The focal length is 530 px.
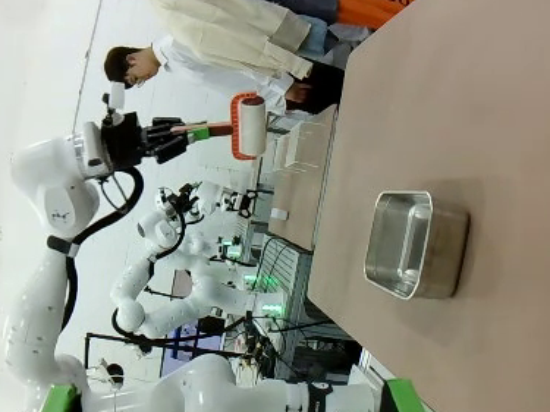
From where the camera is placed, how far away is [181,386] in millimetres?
1019

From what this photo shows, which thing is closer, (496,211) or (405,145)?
(496,211)

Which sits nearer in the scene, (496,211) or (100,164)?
(496,211)

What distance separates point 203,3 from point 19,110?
3.092m

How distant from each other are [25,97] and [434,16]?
420.2cm

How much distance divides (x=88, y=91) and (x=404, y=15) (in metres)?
3.898

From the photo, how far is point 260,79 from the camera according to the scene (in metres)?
1.938

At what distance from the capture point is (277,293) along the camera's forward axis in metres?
2.314

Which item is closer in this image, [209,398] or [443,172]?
[443,172]

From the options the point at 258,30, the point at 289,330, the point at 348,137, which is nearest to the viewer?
the point at 348,137

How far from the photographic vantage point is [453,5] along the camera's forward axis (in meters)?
0.705

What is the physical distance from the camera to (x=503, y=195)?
0.531 meters

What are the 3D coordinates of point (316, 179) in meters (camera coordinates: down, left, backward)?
(-0.108, -0.167, -2.155)

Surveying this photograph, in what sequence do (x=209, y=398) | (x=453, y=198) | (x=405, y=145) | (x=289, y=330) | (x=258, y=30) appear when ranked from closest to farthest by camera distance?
(x=453, y=198)
(x=405, y=145)
(x=209, y=398)
(x=258, y=30)
(x=289, y=330)

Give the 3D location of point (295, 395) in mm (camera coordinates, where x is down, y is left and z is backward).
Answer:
(380, -45, -1027)

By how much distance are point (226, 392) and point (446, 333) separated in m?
0.546

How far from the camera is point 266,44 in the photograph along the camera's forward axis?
1.814m

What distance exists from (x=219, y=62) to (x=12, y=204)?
3.120 m

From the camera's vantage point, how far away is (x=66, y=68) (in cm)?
424.6

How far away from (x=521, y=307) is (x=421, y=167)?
324 mm

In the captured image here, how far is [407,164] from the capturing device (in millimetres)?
801

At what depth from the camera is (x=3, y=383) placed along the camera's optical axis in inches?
166.36

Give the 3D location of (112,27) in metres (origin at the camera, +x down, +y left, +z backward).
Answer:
(-1.580, 1.387, -4.315)
